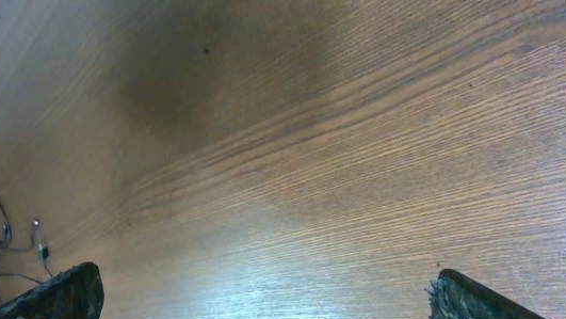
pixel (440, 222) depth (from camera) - 0.234 meters
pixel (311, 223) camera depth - 0.286 meters
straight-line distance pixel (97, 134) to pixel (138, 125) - 0.082 meters
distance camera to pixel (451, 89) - 0.213 meters
